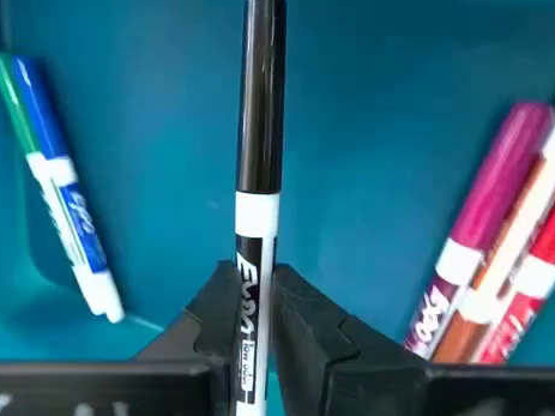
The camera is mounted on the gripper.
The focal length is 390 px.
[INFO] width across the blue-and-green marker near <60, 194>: 19 millimetres
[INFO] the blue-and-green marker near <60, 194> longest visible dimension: 130 millimetres
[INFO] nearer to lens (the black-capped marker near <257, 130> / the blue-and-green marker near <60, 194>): the black-capped marker
